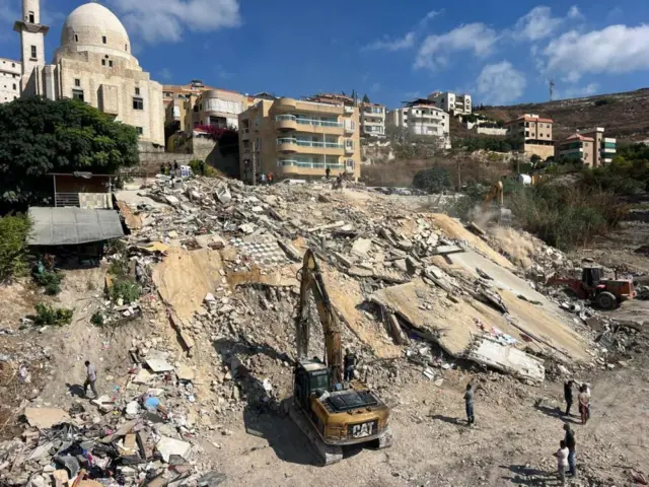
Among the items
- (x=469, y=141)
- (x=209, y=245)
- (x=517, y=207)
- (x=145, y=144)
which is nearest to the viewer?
(x=209, y=245)

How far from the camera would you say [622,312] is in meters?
17.3

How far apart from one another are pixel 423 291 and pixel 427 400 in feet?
14.3

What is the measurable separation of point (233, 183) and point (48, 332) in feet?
43.5

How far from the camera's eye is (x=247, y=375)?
37.3 feet

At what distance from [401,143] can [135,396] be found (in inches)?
2181

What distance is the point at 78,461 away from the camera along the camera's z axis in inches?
318

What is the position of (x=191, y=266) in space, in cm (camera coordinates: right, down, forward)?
(-407, 70, 1430)

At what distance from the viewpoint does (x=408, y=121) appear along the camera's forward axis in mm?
68062

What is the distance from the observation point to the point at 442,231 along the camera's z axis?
2150 centimetres

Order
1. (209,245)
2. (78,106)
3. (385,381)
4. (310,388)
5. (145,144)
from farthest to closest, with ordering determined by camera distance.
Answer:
(145,144) → (78,106) → (209,245) → (385,381) → (310,388)

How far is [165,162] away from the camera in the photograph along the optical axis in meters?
31.2

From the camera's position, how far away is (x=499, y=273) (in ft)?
61.2

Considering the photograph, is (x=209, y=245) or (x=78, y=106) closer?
(x=209, y=245)

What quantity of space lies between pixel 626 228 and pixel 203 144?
1171 inches

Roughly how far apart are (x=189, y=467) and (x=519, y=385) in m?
8.15

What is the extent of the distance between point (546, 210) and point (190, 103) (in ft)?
101

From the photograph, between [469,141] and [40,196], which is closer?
[40,196]

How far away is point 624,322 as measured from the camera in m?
16.2

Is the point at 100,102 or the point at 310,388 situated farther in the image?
the point at 100,102

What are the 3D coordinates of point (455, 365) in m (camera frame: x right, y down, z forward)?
(3.49, 3.24, 12.46)

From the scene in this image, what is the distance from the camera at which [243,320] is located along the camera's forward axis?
12945mm

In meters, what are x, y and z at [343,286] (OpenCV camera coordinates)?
(0.59, 1.36, 14.76)
